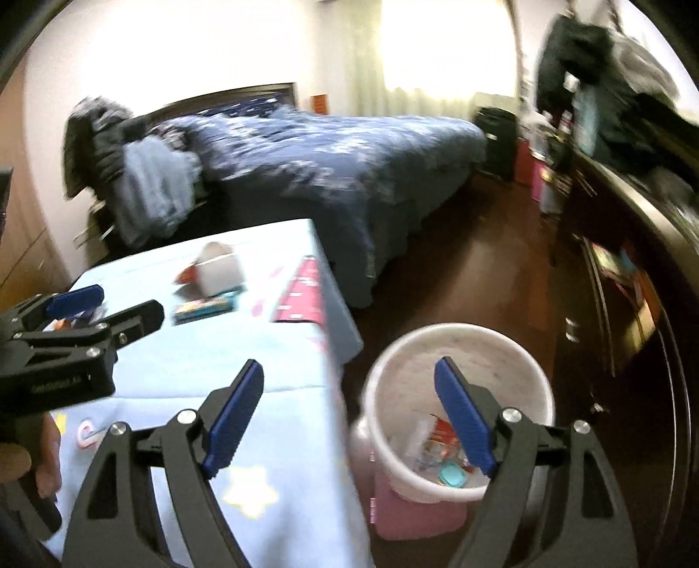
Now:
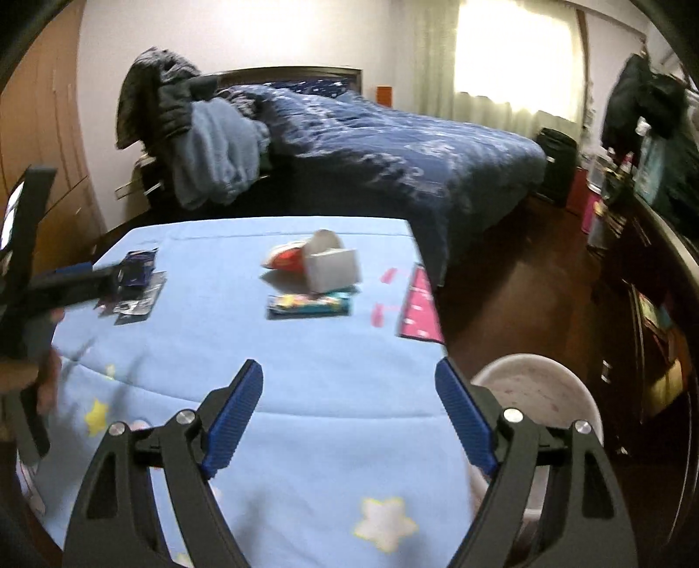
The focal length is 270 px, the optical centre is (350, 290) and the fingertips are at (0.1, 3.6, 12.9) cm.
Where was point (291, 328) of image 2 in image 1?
[188, 329]
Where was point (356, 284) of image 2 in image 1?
[243, 283]
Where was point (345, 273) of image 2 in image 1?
[230, 275]
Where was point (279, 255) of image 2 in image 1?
[184, 271]
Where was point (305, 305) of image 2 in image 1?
[199, 308]
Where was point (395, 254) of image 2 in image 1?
[288, 251]
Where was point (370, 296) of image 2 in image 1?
[256, 291]
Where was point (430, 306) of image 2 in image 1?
[311, 291]
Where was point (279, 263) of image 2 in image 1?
[183, 277]
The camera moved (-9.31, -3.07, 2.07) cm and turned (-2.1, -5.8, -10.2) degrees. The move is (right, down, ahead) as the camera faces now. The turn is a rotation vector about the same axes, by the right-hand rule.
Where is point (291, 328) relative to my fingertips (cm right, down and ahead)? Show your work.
Match in image 1: (188, 329)
Lens distortion: too large to triangulate
Depth by eye: about 24.0 cm
Right of the camera: about -5.4 cm
Down from the camera: about 3.4 cm
Offset = (right, down, depth) - fingertips = (-5.4, 3.4, 24.0) - (0.1, 3.6, 12.9) = (-5.5, -0.2, 11.1) cm
Would the fingertips close on that exact spot? no
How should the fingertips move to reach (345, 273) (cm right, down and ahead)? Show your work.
Match in image 1: (230, 275)
Lens distortion: too large to triangulate
Depth by eye: about 26.5 cm
Right of the camera = (x - centre x) * depth / focal length = (345 - 350) * 26.5 / 270 = -0.5 cm
Down from the camera = (y - centre y) * depth / focal length = (273 - 290) * 26.5 / 270 = -1.7 cm
Offset = (right, down, depth) - fingertips = (-0.5, -1.7, 26.5) - (0.1, 3.6, 12.9) = (-0.6, -5.3, 13.6) cm
Would the fingertips close on that exact spot? no
